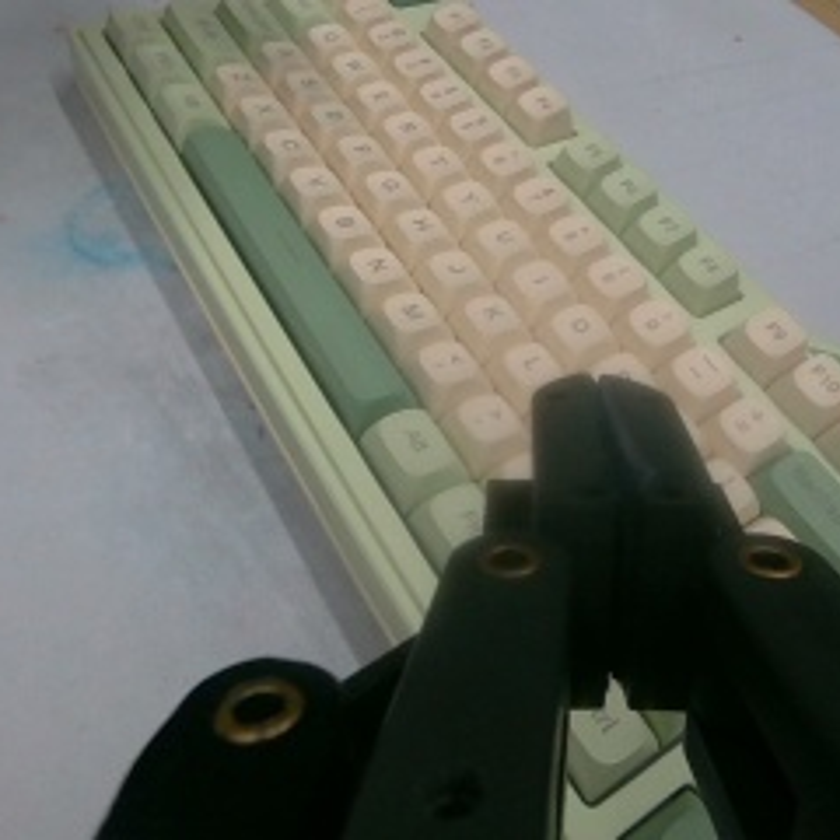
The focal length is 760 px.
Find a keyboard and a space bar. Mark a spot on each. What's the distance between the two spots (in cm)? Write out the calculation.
Keyboard: at (435, 250), depth ≈ 21.5 cm
Space bar: at (369, 393), depth ≈ 18.0 cm
Gap in the image plane ≈ 4.3 cm
Depth gap = 21.5 − 18.0 = 3.5 cm
Distance = √(gap in the image plane² + depth gap²) = √(4.3² + 3.5²) = 5.5 cm
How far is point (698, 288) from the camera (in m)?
0.217
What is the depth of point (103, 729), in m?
0.152
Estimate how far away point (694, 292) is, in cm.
21.8
